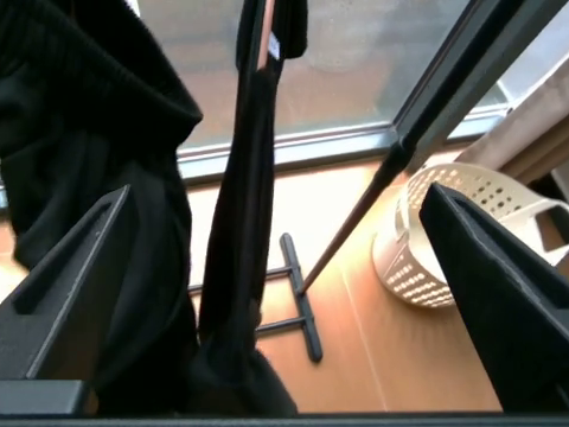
Compute the depth of the spot at (359, 374) in camera coordinates. Reply in plain English.
It's 1.117m away.
Compute the depth of the spot at (459, 343) in camera coordinates. Reply in plain English.
It's 1.186m away.
Compute the depth of the spot at (312, 198) in camera coordinates. Reply in plain English.
It's 1.336m away.
Compute the depth of the spot at (373, 91) in camera coordinates. Reply in plain English.
It's 1.197m away.
Compute the depth of the spot at (451, 119) in camera coordinates. Reply in plain English.
It's 1.154m away.
Compute the depth of the spot at (318, 210) in camera coordinates. Reply in plain English.
It's 1.317m away.
Range to the spot at (282, 344)? Reply in plain English.
Approximately 1.123m.
Please determine how far apart the spot at (282, 344) and the spot at (359, 374) are. Reply in plain English.
Straight line: 0.235m.
